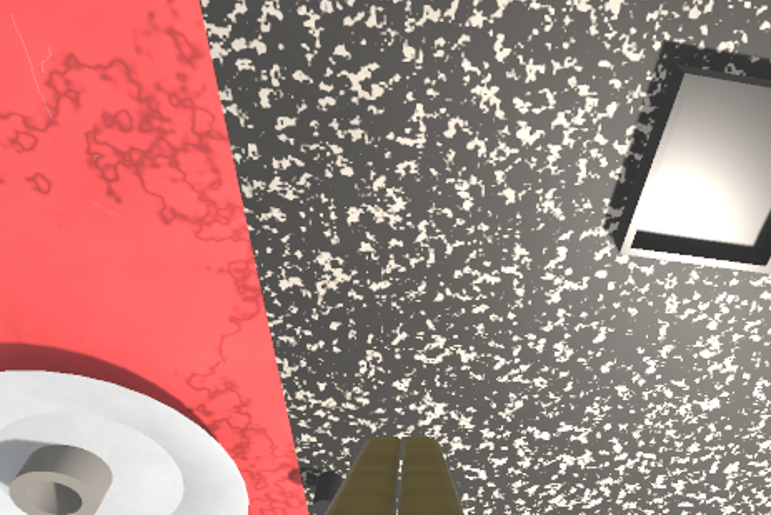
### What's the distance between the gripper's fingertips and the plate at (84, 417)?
Measured at the fingertips, my distance to the plate at (84, 417) is 345 mm.

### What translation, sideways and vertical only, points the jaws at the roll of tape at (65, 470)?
Lining the jaws up with the roll of tape at (65, 470) requires a translation of 223 mm left and 225 mm down.

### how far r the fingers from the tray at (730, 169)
The Euclidean distance from the gripper fingertips to the tray at (730, 169) is 243 mm.

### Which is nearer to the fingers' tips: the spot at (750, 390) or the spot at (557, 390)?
Measured against the spot at (750, 390) and the spot at (557, 390), the gripper tips sit closer to the spot at (557, 390).

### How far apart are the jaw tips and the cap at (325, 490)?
The cap at (325, 490) is located 322 mm from the end effector's fingertips.

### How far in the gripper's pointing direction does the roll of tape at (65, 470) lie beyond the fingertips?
The forward offset of the roll of tape at (65, 470) from the gripper's fingertips along the gripper's pointing direction is 169 mm.

